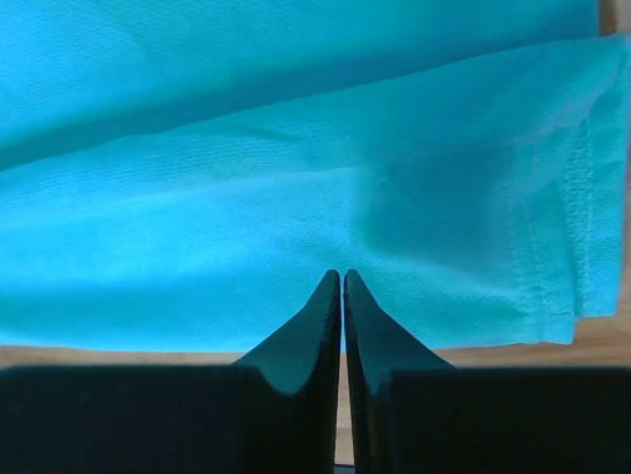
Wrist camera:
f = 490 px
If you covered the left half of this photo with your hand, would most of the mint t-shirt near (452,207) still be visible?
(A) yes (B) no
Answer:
A
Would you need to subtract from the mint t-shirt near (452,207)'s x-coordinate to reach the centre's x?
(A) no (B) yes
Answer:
B
